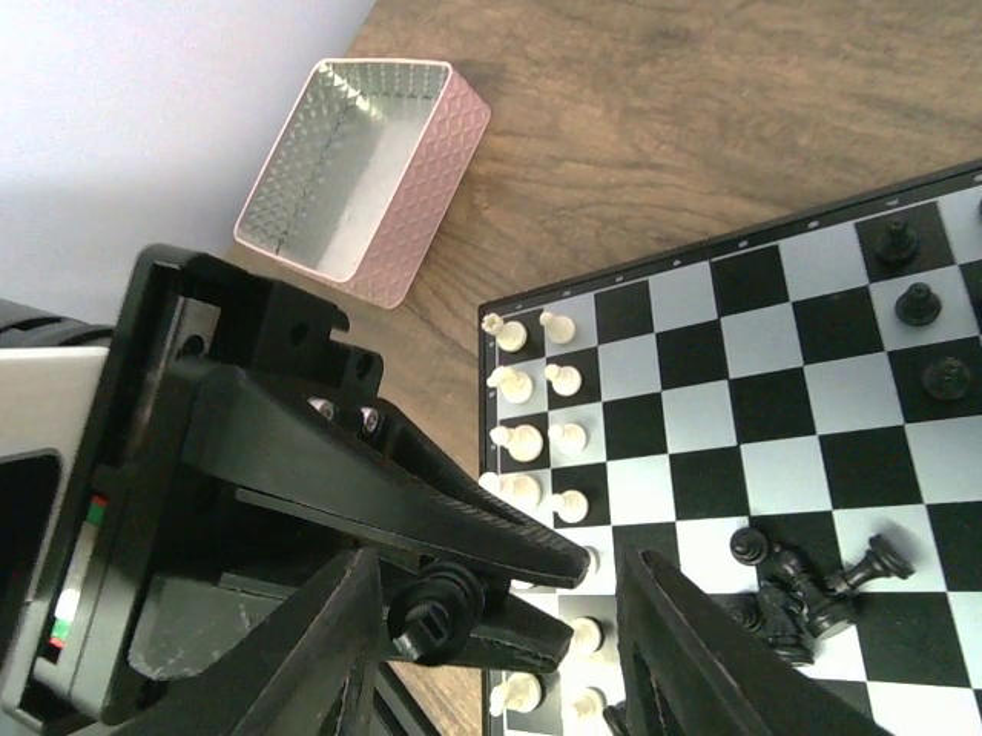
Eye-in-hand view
How far ahead of the fingertips is the small black pawn at (945, 379), measured along the gripper's pointing direction?
approx. 0.140 m

How big is the sideways gap from the hand to the small black pawn at (945, 379), and which way?
right 0.177 m

